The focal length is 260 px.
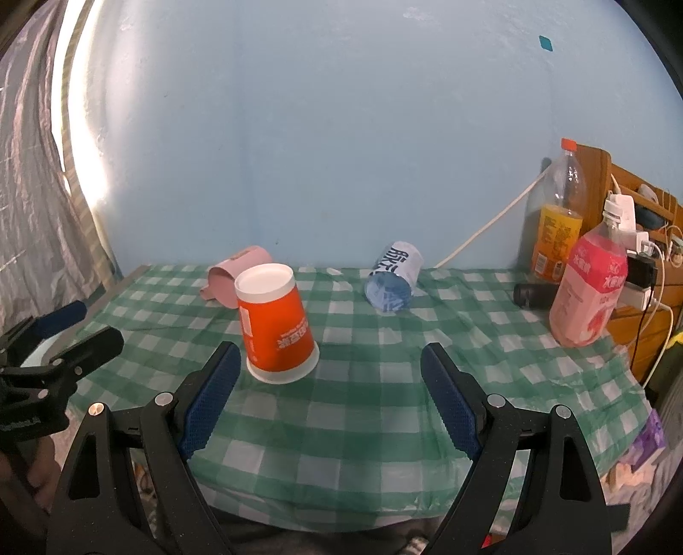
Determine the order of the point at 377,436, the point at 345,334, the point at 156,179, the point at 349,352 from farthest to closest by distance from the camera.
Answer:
the point at 156,179, the point at 345,334, the point at 349,352, the point at 377,436

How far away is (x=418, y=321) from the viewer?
34.4 cm

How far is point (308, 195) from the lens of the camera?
0.444 m

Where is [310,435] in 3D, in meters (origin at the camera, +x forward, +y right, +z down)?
(0.211, -0.020, 0.145)

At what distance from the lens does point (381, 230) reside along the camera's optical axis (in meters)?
0.455

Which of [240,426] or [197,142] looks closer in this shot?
[240,426]

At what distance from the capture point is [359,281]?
45.0 centimetres

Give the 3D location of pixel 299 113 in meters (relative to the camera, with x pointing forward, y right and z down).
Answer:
(0.373, -0.054, -0.272)

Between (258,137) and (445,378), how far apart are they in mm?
456

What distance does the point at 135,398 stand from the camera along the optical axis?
229mm

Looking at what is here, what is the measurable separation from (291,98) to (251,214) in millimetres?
229

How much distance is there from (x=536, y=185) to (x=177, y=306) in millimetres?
683

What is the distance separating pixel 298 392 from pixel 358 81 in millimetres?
446

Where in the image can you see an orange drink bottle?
(559, 226)

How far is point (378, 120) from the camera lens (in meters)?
0.363

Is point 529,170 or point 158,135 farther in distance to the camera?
point 158,135

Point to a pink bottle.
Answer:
[591,290]

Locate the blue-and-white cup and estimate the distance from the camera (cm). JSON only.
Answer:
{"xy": [395, 278], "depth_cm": 33.9}

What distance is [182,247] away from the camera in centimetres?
53.6

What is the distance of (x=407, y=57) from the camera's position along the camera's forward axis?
29.8 centimetres
